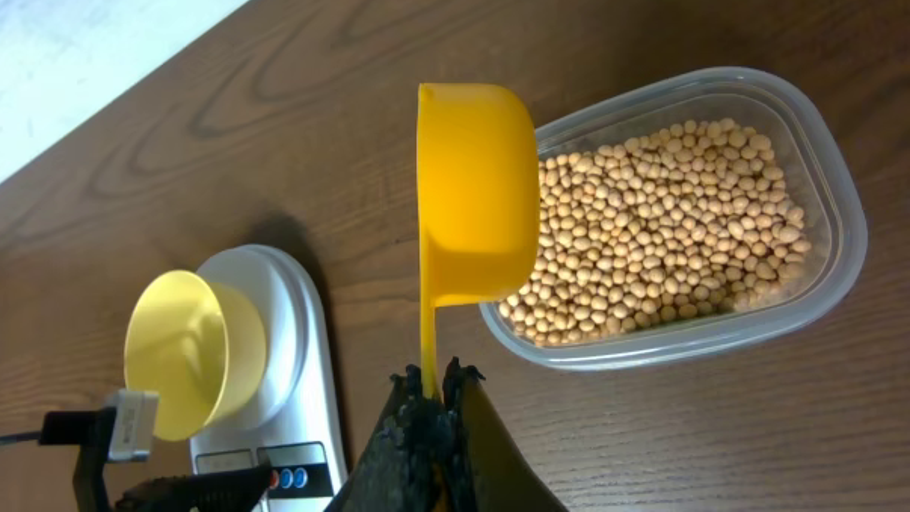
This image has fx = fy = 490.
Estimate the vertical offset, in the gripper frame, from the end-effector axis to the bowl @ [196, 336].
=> 6.5 in down
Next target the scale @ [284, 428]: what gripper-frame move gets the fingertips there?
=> 4.1 in left, 8.2 in down, 7.8 in forward
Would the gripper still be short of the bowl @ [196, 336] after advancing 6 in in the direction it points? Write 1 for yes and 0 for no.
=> 1
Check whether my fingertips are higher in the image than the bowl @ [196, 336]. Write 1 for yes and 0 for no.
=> 0
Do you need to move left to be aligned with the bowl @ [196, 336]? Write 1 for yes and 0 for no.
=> 1
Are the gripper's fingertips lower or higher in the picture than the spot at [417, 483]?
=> higher
